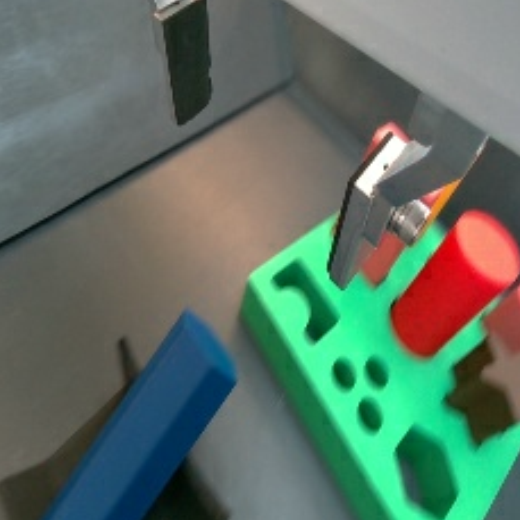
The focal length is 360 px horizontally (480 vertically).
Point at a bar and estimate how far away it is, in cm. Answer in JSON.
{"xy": [155, 418], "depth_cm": 20.9}
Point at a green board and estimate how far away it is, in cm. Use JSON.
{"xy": [443, 416], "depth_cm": 30.7}
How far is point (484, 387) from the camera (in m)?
0.28
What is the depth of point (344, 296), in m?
0.35
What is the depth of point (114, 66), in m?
0.41
